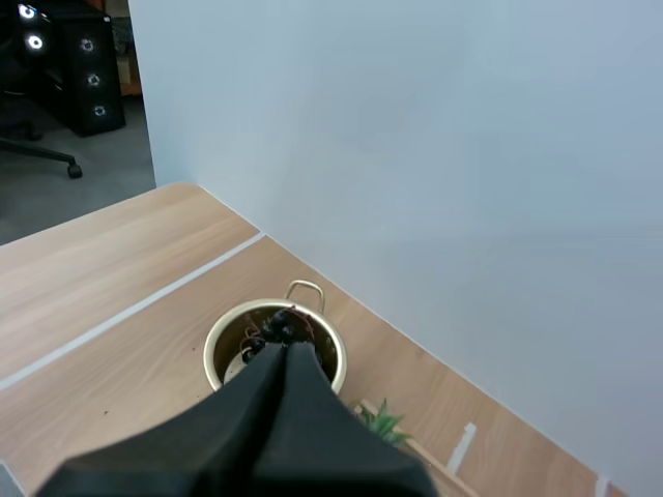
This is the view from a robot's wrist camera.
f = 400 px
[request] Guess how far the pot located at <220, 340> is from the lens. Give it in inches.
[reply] The depth is 18.9 inches.
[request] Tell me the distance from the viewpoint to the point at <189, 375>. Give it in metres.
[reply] Its depth is about 0.503 metres.
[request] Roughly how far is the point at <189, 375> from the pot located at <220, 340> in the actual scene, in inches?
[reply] Estimated: 2.8 inches.
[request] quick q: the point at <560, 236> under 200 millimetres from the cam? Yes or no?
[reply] no
